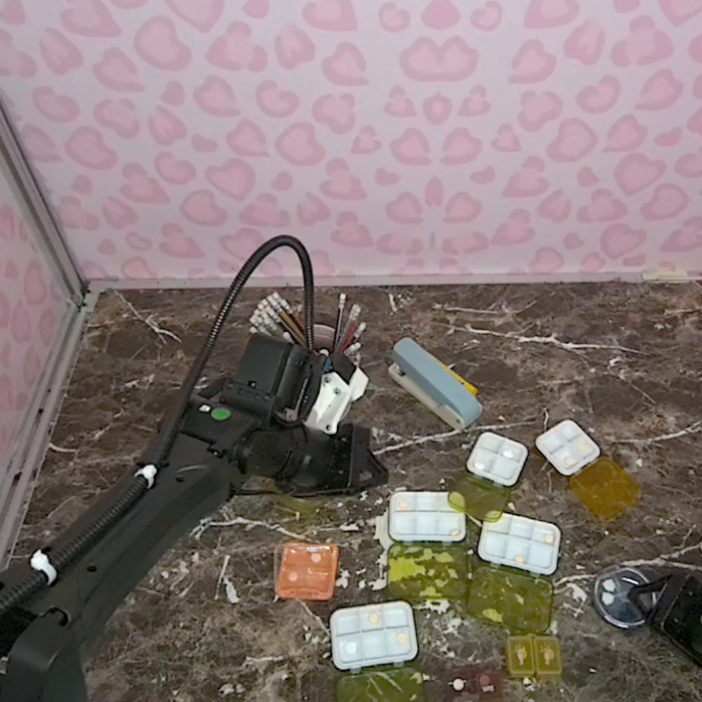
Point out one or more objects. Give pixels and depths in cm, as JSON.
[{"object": "small yellow pillbox", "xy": [527, 654], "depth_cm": 83.9}, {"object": "small dark red pillbox", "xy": [474, 682], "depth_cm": 84.1}, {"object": "blue grey stapler", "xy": [420, 372], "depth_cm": 105.2}, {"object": "white pillbox yellow lid", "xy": [607, 490], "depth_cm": 99.2}]
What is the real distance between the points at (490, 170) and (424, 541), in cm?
54.7
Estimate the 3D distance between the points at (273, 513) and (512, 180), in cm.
59.6
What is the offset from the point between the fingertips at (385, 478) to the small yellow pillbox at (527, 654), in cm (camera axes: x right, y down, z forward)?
15.8, 19.9, 1.6
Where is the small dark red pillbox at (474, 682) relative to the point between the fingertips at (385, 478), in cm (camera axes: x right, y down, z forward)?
9.9, 23.1, 1.8
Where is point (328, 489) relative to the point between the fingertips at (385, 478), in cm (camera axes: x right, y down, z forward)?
-5.5, -0.5, -9.0
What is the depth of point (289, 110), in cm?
103.9
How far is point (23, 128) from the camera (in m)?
1.055
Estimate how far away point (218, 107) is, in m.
1.037
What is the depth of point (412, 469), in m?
1.017
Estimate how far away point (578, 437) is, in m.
1.033
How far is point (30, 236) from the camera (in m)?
1.146
